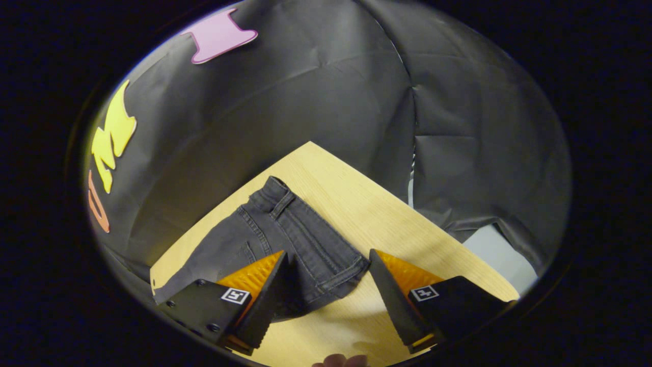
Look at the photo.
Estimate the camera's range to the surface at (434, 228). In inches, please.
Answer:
Looks like 4.7 inches.
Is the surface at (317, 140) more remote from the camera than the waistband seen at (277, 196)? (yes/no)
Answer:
yes
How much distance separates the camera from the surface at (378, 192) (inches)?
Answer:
That's 6.9 inches.
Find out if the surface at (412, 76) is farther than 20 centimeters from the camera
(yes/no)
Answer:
yes
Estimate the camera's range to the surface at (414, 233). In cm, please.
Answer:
Close to 12.2 centimeters.
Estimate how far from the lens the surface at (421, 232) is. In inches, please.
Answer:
It's roughly 4.8 inches from the lens.
